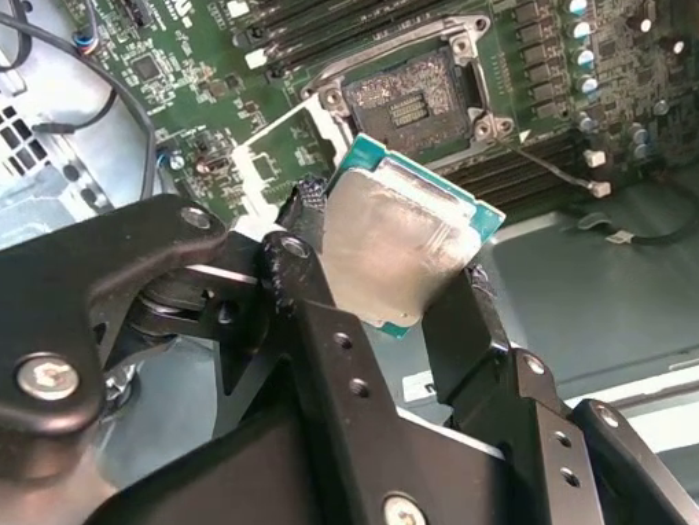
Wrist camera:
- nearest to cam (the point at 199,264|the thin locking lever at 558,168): the point at 199,264
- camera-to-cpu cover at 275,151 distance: 31.4 centimetres
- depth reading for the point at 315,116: 28.9 centimetres
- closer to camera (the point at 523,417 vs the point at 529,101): the point at 523,417
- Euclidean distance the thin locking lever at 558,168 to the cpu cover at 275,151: 16.3 centimetres
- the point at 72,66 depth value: 30.2 centimetres
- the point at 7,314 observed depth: 6.4 centimetres
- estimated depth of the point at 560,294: 28.2 centimetres
